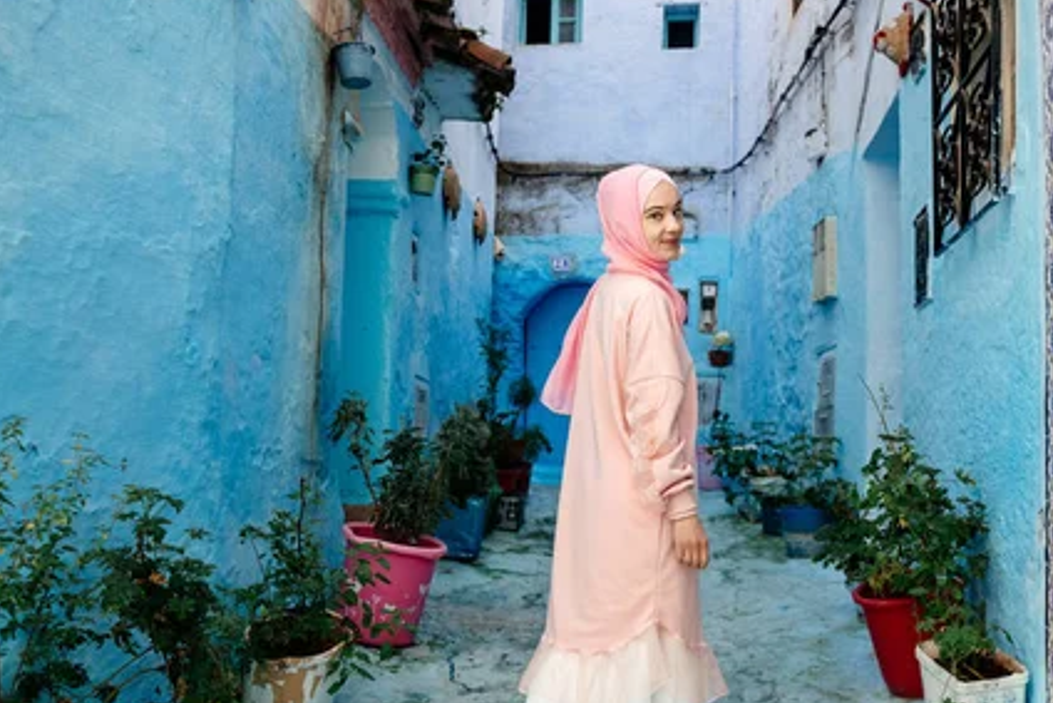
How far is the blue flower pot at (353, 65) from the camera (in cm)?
419.5
